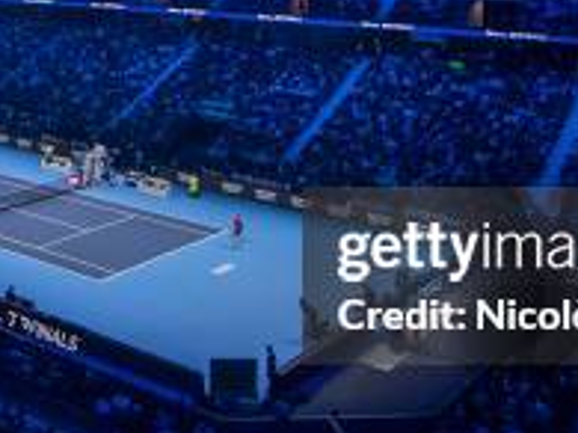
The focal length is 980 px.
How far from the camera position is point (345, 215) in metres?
31.3

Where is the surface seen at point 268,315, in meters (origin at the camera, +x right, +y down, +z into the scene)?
(-0.54, 2.20, 22.74)

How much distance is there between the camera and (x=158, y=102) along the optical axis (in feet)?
134

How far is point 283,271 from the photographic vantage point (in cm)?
2591

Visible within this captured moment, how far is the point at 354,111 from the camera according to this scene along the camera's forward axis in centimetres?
3689

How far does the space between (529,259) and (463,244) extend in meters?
2.11

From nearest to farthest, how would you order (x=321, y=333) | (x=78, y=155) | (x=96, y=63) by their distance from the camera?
(x=321, y=333)
(x=78, y=155)
(x=96, y=63)

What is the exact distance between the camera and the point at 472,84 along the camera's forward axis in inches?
1465

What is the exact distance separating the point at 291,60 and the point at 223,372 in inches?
1038

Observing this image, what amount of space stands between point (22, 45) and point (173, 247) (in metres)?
25.1

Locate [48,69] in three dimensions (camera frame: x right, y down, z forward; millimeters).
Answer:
(-11511, -7005, 45662)

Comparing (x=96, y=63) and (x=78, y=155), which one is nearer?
(x=78, y=155)

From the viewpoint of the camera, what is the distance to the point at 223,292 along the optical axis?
24102 mm

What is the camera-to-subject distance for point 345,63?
4049cm

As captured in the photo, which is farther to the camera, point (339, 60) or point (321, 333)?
point (339, 60)

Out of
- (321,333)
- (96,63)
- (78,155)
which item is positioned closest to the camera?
(321,333)

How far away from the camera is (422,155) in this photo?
107 ft

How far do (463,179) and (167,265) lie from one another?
33.5ft

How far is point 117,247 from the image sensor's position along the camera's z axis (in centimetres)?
2724

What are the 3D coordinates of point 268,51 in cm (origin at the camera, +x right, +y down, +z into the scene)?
(-94, -717, 4254)

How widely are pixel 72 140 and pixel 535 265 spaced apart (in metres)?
20.0

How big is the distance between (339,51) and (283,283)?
18998 mm
